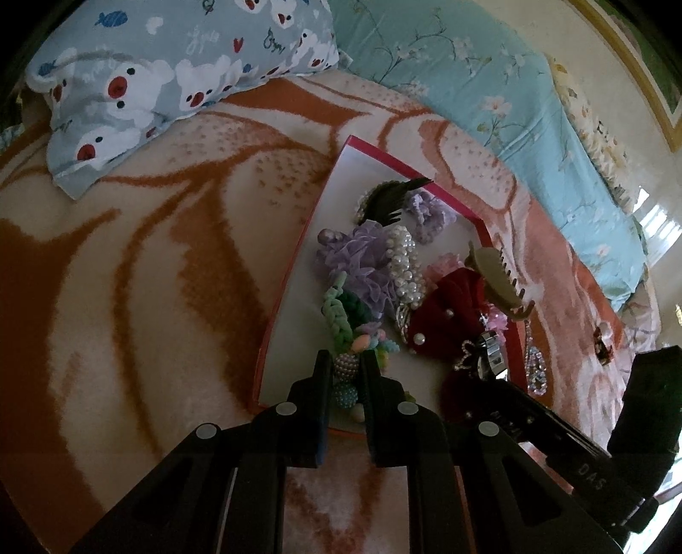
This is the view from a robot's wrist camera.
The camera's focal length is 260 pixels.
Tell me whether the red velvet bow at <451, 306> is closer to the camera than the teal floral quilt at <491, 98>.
yes

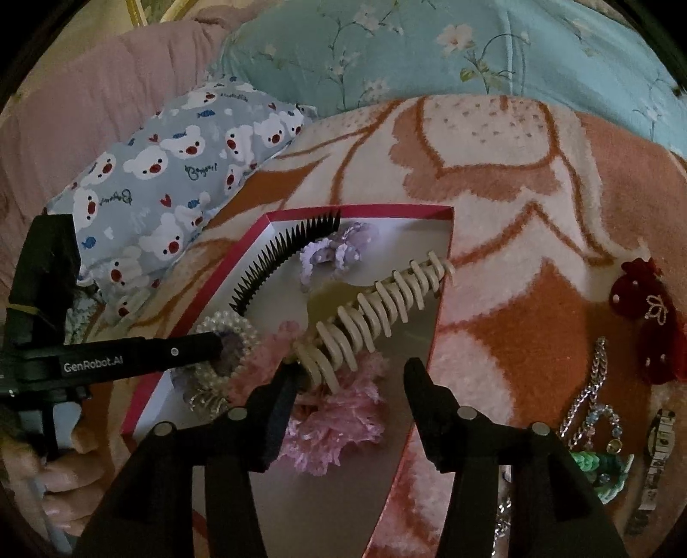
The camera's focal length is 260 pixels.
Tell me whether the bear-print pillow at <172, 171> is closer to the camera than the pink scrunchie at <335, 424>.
no

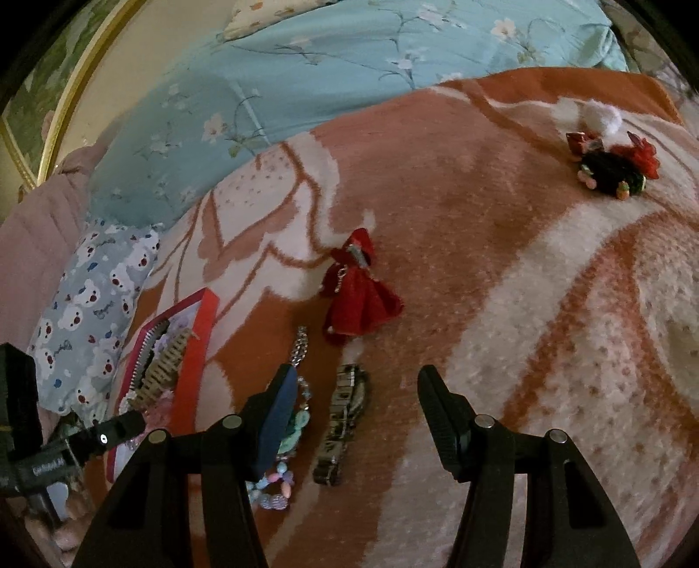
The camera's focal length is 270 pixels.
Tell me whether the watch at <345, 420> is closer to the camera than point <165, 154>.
yes

